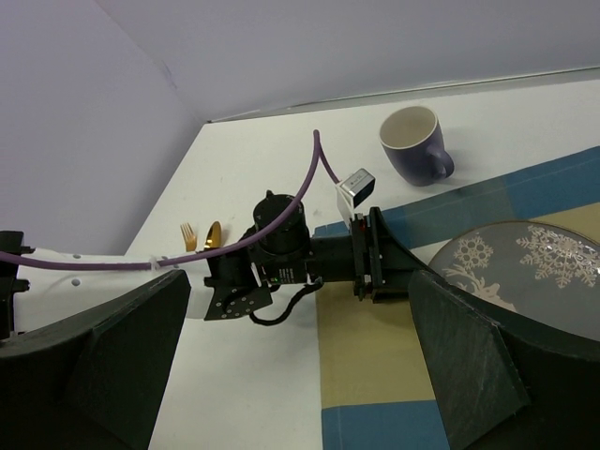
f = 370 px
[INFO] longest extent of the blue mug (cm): 11.5
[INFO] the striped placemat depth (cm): 43.0
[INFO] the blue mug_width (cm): 7.5
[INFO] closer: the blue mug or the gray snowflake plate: gray snowflake plate
